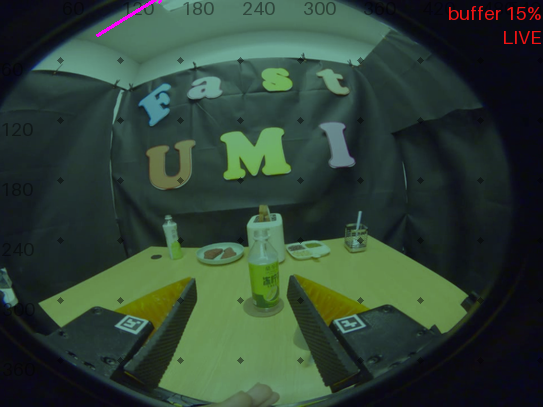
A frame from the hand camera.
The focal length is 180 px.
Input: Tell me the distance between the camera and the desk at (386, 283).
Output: About 36.7cm.
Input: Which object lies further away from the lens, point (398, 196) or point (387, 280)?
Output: Point (398, 196).
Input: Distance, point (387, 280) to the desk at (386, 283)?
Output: About 2.1cm.
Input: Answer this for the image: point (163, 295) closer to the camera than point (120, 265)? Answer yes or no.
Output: Yes.
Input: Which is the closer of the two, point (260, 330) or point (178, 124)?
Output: Point (260, 330).
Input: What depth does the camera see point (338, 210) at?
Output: About 92.3cm.
